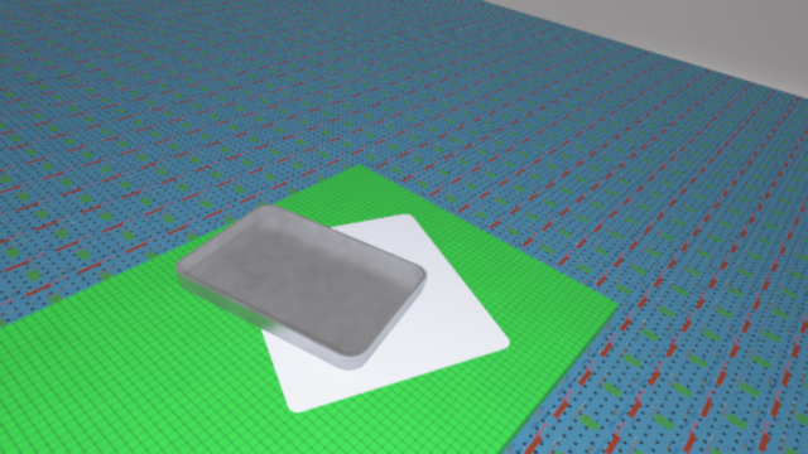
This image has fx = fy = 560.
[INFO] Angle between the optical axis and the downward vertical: 54°
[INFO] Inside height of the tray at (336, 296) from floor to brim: 2.2cm
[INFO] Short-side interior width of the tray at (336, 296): 20.3cm
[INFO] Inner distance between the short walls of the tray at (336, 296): 30.0cm
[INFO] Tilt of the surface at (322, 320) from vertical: 90°
